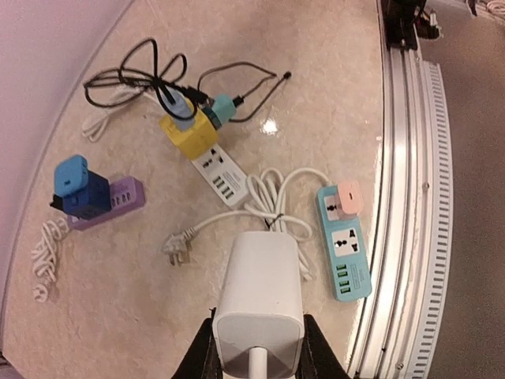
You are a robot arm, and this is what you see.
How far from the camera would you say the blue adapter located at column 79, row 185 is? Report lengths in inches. 14.0 in
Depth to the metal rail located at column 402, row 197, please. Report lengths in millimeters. 383 mm
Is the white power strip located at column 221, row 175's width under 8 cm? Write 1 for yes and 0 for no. 1
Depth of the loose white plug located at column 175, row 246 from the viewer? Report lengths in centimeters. 38.5 cm
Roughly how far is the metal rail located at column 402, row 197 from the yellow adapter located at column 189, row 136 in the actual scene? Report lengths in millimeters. 326 mm
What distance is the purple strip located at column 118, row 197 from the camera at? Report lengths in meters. 0.423 m
